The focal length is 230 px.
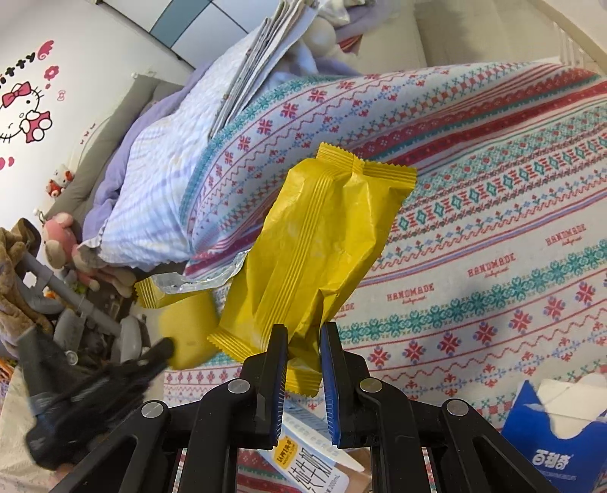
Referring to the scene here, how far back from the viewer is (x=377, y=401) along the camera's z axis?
6.3 cm

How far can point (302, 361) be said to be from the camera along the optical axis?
0.12 metres

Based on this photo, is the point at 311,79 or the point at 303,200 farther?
the point at 311,79

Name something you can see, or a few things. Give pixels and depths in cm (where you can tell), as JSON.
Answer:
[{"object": "patterned woven bedspread", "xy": [493, 212]}, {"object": "crinkly yellow plastic snack wrapper", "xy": [315, 243], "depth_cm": 12.0}]

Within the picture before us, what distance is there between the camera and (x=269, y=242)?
133 mm

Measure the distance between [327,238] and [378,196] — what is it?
31mm

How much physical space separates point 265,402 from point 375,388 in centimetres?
3.4

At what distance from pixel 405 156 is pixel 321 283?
177mm

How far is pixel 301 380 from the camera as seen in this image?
0.12 metres

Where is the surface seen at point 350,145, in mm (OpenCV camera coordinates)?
(47, -104, 222)

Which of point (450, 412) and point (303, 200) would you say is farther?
point (303, 200)

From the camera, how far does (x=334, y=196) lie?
0.384ft

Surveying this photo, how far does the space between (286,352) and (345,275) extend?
0.139ft

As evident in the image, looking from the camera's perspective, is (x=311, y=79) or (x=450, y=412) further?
(x=311, y=79)

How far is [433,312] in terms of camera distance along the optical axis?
17.2 cm

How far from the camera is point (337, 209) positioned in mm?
118

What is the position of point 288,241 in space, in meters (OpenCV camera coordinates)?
(-0.007, -0.007, 0.127)

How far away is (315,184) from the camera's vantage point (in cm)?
12.1
